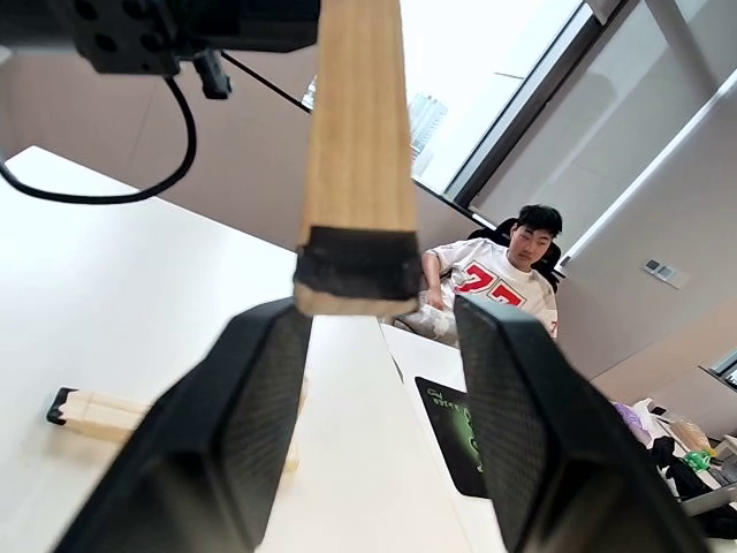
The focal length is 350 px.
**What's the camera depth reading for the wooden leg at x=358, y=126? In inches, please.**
3.3 inches.

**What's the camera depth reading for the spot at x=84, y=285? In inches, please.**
17.3 inches.

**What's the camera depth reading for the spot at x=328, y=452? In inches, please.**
17.9 inches.

